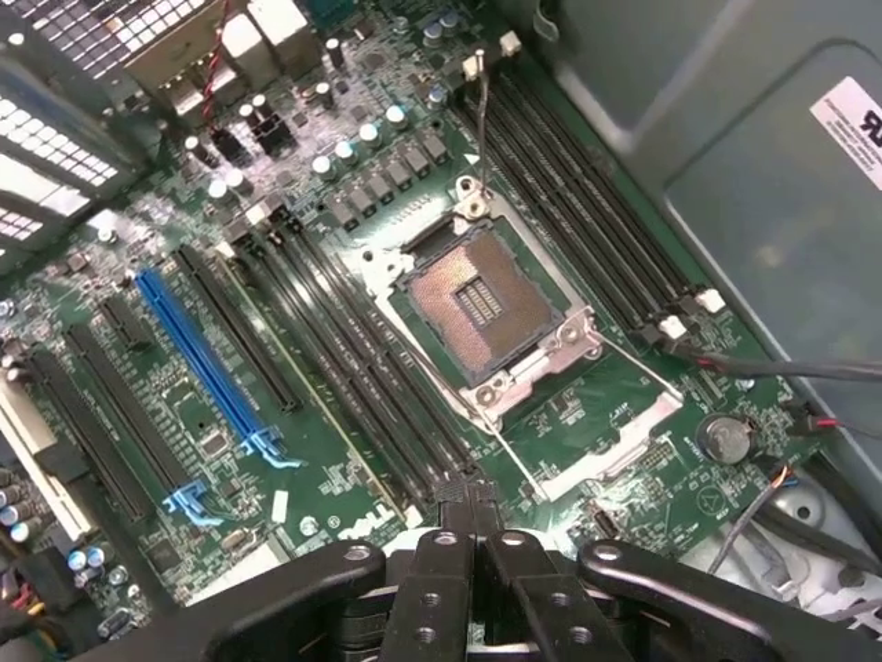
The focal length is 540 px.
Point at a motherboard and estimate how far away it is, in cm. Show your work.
Position in the image: (390, 283)
Opposite edges: (92, 595), (633, 182)
Span in pixels = sqrt((633 - 92)**2 + (595 - 182)**2) = 681 px
Real span ~ 31.0 cm
Depth = focal length * real span / span in pixels = 540 * 31.0 / 681 = 24.6 cm
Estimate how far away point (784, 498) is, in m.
0.254
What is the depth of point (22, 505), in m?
0.242
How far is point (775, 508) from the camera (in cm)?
25.0
